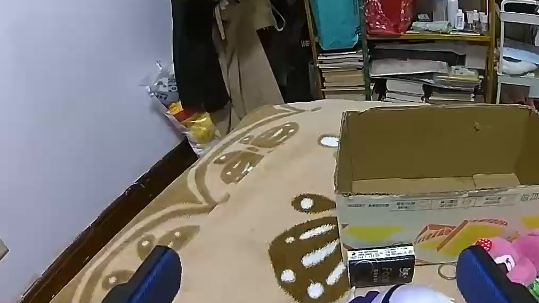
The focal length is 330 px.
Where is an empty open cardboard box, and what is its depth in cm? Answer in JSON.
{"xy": [457, 203], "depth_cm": 26.2}
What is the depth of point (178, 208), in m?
0.469
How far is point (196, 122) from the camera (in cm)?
122.5
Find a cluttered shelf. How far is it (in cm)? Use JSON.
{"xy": [399, 19], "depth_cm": 107.6}
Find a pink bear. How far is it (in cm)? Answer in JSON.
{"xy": [535, 251], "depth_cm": 24.5}
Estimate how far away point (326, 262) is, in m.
0.346
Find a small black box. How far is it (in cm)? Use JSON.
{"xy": [381, 264], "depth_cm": 29.1}
